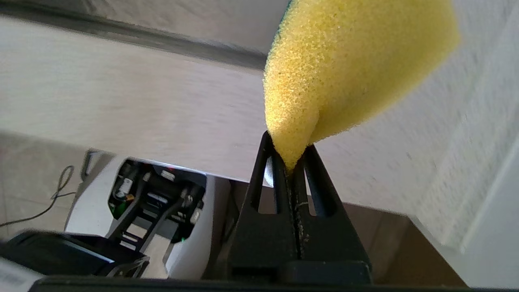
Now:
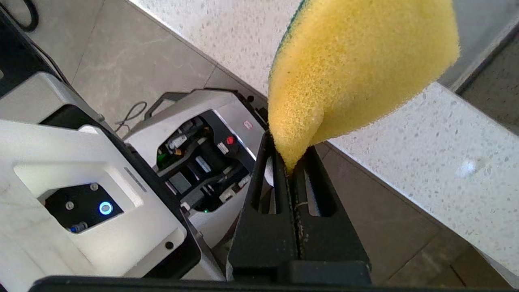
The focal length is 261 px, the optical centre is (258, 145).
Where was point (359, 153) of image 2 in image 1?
[185, 160]
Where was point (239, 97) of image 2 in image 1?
hidden
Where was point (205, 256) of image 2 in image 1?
out of view
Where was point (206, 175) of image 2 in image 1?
[165, 206]
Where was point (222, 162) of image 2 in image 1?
[175, 187]
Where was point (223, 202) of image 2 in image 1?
[194, 224]
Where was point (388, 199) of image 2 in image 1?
hidden
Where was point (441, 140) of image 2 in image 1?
[246, 116]
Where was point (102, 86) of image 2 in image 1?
[33, 165]
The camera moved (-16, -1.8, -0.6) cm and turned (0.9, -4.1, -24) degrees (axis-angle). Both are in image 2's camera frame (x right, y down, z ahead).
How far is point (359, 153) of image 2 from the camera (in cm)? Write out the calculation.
Match in image 1: (185, 160)
Lens distortion: small
With the camera's turn undone = (185, 160) rotated by (-0.9, 4.1, 24) degrees = (204, 137)
Disparity in x = 204 - 359 = -155 px
Pixels from centre = 204 - 258 = -54 px
Depth = (focal length * move right - pixels from centre * move ahead) / disparity = (261 * (-16) - (-54) * (-0.6)) / (-155) = (-4176 - 32.4) / (-155) = -4208.4 / (-155) = 27.2 cm
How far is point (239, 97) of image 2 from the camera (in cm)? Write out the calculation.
Match in image 1: hidden, so can't triangulate
Depth ~ 102.2 cm
